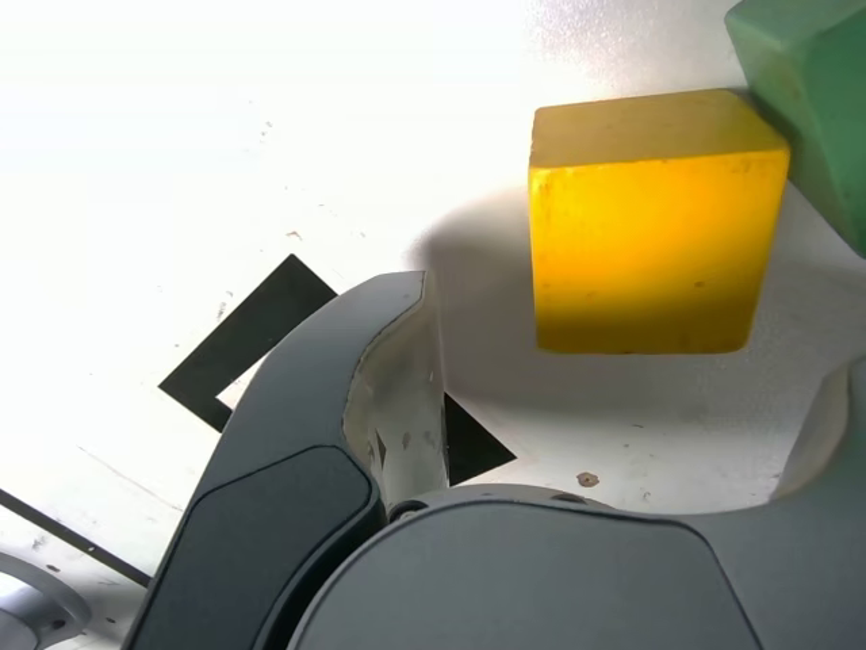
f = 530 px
Looking at the picture, what's the actual width of the yellow cube located at (650, 224)?
around 40 mm
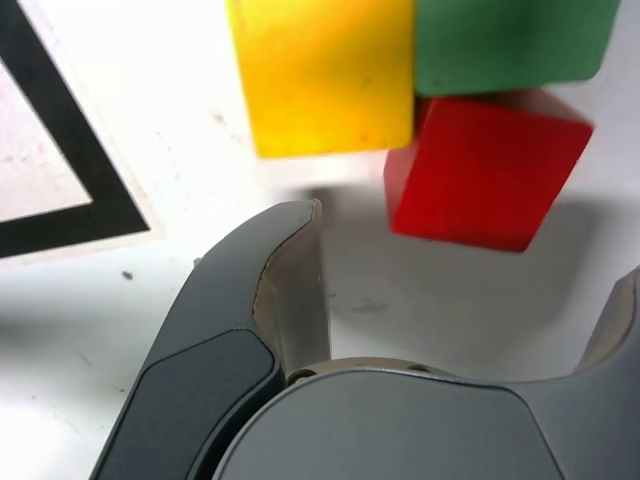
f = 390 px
Looking at the picture, what's the actual width of the red cube located at (485, 170)?
around 38 mm
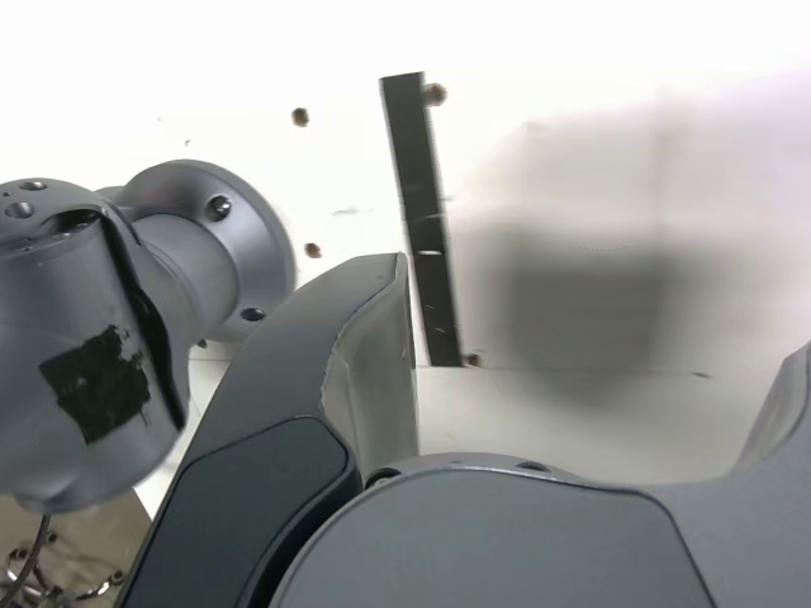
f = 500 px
Looking at the picture, what's the actual width of the narrow black strip?
around 18 mm
